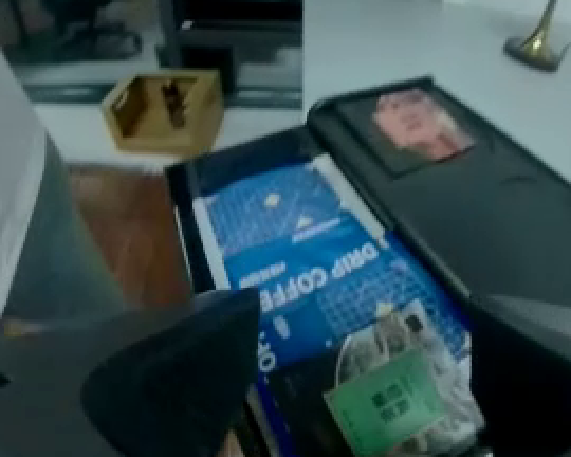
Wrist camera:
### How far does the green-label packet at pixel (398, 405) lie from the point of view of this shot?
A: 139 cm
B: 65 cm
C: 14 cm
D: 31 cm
C

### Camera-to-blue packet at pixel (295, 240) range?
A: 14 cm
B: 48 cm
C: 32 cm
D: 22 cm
D

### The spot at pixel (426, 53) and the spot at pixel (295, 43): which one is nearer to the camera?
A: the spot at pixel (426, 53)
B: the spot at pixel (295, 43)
A

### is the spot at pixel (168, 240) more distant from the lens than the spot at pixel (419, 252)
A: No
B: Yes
B

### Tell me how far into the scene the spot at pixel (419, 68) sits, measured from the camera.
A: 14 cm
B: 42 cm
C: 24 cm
B

